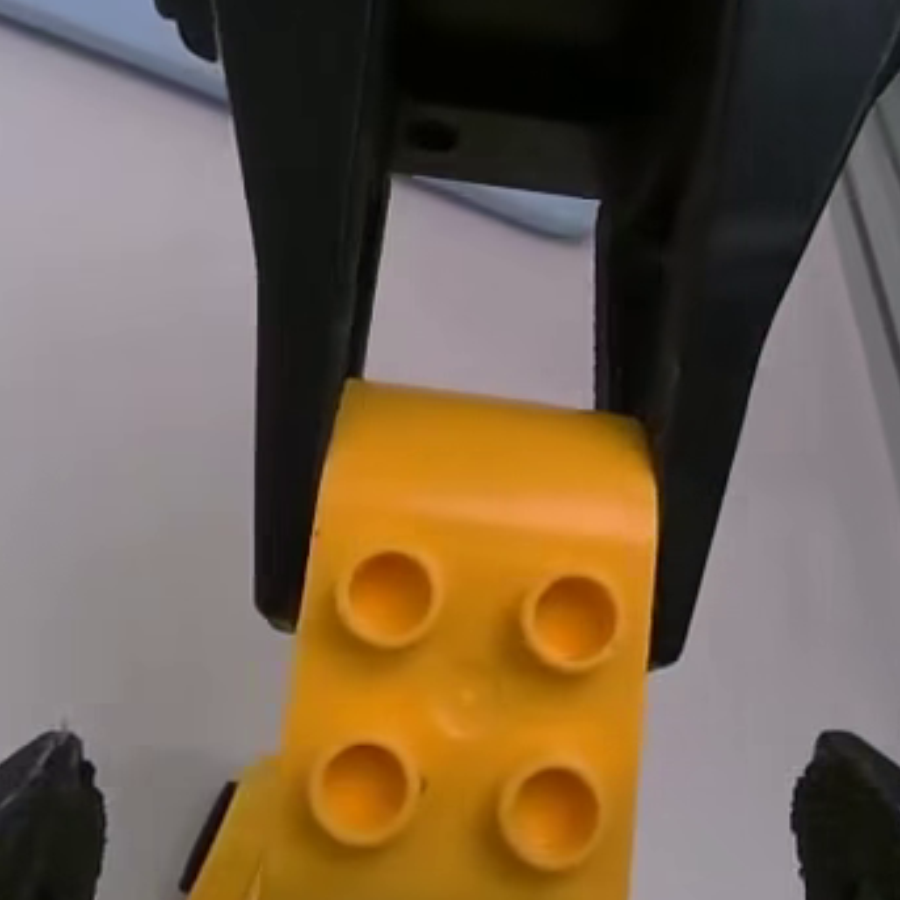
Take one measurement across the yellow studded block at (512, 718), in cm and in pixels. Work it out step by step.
Real size: about 3.0 cm
Edge pixels: (292, 691), (638, 734)
Size in the image = sqrt((638 - 292)^2 + (734 - 691)^2) = 349 px
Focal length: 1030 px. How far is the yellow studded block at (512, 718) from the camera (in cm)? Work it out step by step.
Distance from the camera = focal length * real size / size in the image = 1030 * 3.0 / 349 = 8.9 cm
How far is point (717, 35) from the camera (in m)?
0.099
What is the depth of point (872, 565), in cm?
40.8
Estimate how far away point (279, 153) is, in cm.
9.6
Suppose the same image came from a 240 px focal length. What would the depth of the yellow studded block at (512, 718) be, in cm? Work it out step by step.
Distance from the camera = focal length * real size / size in the image = 240 * 3.0 / 349 = 2.1 cm
